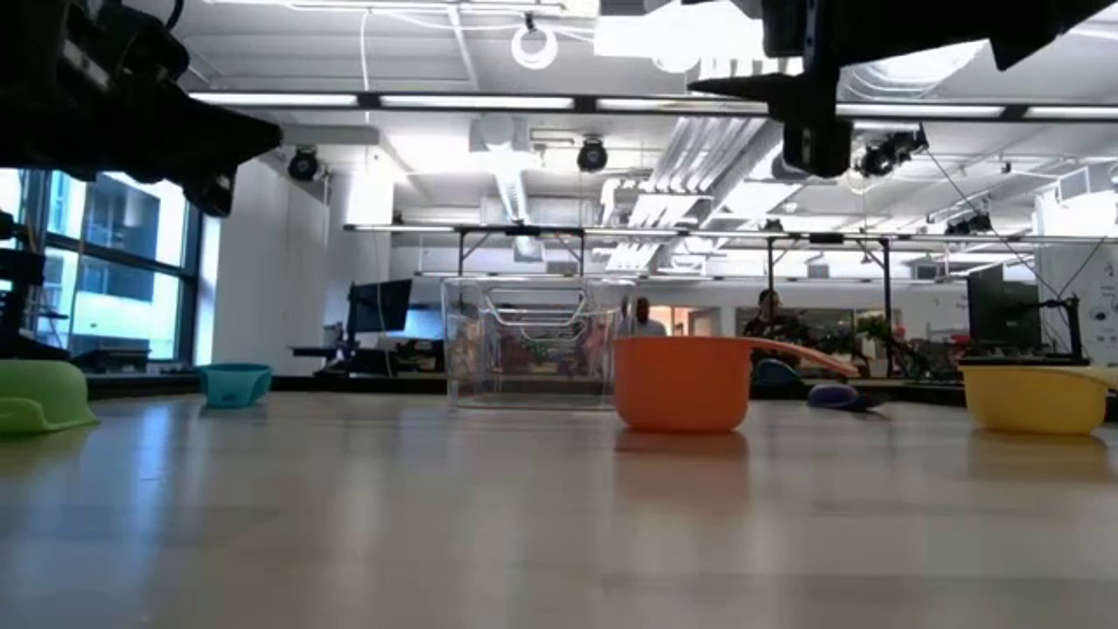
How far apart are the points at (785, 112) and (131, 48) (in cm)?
43.4
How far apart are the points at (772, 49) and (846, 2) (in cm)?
7.6
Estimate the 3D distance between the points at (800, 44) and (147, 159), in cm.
46.1
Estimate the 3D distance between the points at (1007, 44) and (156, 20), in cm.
55.5
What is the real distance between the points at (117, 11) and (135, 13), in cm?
1.1
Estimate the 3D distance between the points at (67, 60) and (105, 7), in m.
0.108
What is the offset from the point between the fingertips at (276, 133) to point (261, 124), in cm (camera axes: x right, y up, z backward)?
-0.8, 0.4, 0.6
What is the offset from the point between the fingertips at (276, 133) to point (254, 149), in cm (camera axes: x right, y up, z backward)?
-1.5, -1.1, 0.2
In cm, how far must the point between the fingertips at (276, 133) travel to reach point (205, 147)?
4.5
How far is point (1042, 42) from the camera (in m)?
0.334
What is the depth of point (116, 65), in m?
0.367
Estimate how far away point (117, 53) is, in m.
0.372
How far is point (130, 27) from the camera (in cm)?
37.6
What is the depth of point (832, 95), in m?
0.360
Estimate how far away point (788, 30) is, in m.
0.396
